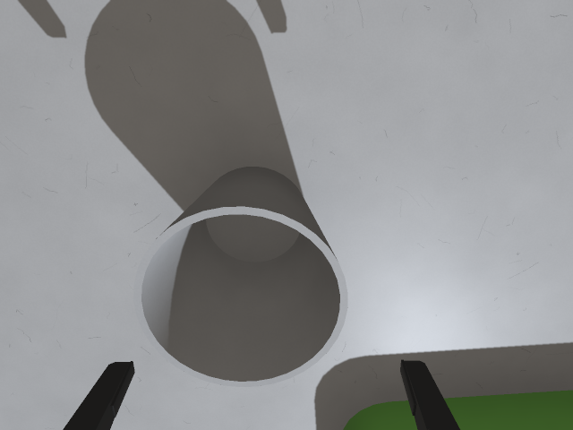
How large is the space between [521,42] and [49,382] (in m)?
0.333

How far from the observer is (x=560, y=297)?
0.284 meters

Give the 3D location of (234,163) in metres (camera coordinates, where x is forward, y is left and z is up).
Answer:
(0.250, 0.027, 0.027)

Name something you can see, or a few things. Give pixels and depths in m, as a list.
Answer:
- cup (243, 284): 0.252 m

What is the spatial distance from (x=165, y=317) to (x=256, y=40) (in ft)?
0.433

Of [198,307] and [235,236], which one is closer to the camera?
[198,307]

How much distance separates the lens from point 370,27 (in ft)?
0.734

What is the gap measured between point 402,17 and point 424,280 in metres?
0.144

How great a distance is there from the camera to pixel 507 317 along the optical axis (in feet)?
0.950

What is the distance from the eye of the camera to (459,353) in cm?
30.0

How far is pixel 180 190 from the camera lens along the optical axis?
256 millimetres

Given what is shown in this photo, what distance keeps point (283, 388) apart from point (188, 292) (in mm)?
123

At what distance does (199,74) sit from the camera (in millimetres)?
232

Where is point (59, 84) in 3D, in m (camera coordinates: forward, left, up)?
(0.234, 0.109, 0.063)

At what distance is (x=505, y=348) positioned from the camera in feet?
0.980

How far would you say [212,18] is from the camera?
0.222 metres

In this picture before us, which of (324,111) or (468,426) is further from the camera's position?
(468,426)
